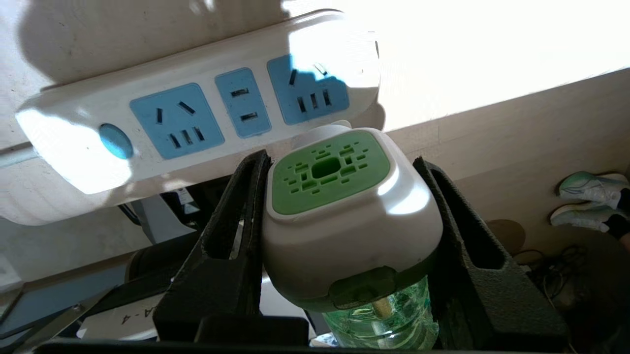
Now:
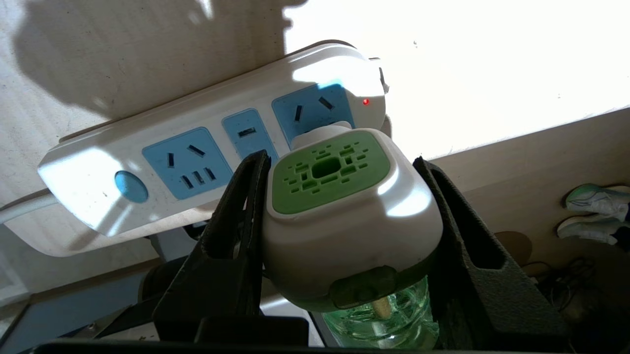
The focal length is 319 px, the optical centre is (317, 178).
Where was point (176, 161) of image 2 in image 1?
[164, 117]
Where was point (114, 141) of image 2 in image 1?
[102, 90]
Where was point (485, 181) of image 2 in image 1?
[480, 168]
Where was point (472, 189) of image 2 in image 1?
[466, 177]
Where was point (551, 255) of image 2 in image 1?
[544, 243]
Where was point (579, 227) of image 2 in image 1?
[571, 215]
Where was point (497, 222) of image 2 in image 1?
[491, 211]
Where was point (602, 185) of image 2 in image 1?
[595, 173]
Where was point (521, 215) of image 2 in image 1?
[516, 203]
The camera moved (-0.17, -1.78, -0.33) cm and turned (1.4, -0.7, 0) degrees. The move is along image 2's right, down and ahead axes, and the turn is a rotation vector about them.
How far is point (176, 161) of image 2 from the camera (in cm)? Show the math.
In image 1: (164, 117)
Lens distortion: small
Without the rotation = (164, 117) rotated by (-1.4, 0.7, 0) degrees = (169, 125)
Disparity in y = 125 - 161 = -36 px
Pixels from centre = 125 - 178 = -53 px
Depth = (focal length · move down - pixels from centre · move ahead) / disparity = (319 · (-1.78) - (-53) · (-0.33)) / (-36) = (-567.82 - 17.49) / (-36) = -585.31 / (-36) = 16.3 cm
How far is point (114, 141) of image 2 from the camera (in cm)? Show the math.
In image 1: (102, 90)
Lens distortion: small
Without the rotation = (102, 90) rotated by (-1.4, 0.7, 0) degrees = (109, 99)
Disparity in y = 99 - 141 = -42 px
Pixels from centre = 99 - 178 = -79 px
Depth = (focal length · move down - pixels from centre · move ahead) / disparity = (319 · (-1.78) - (-79) · (-0.33)) / (-42) = (-567.82 - 26.07) / (-42) = -593.89 / (-42) = 14.1 cm
